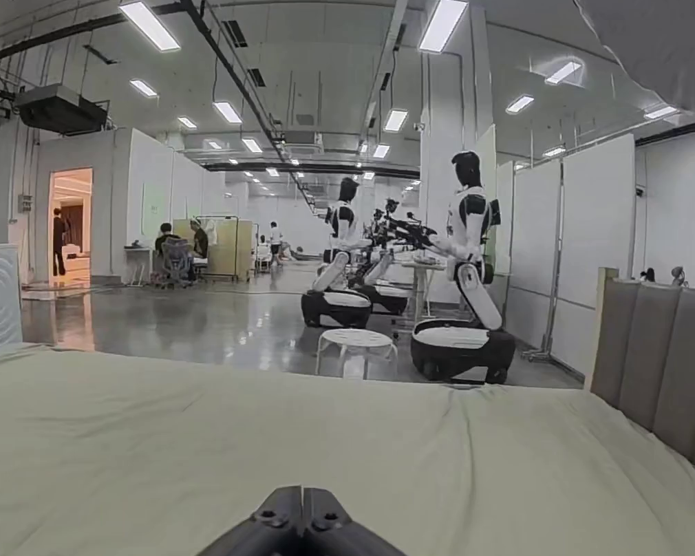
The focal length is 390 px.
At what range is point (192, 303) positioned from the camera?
539.1cm

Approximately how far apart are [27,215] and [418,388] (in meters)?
8.52

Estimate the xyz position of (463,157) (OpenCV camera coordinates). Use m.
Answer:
(0.819, -0.849, 2.633)

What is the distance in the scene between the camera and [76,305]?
4.67m

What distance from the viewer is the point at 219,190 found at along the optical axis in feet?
27.37

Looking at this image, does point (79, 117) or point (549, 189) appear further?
point (79, 117)

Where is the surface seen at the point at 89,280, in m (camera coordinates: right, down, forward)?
(-5.090, -0.081, 6.677)

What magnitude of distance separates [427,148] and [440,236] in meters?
4.22

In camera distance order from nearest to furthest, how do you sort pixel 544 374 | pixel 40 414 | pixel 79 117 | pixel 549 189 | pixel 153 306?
1. pixel 40 414
2. pixel 544 374
3. pixel 549 189
4. pixel 153 306
5. pixel 79 117

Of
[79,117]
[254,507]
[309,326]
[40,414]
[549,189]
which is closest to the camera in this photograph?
[254,507]

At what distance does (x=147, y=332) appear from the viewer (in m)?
3.49

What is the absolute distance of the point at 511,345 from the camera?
2.52 metres

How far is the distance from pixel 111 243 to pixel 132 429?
737.9 cm

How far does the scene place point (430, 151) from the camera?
6.17 metres

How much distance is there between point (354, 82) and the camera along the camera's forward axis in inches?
339.97

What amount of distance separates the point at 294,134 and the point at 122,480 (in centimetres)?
912.1

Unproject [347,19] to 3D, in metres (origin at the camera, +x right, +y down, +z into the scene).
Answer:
(0.145, -4.852, 6.413)

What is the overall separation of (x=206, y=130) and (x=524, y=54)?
7125 mm

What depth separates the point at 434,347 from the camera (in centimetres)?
249.8

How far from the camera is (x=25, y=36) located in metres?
4.85

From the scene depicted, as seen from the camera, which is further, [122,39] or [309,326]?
[122,39]

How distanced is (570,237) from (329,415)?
3010mm
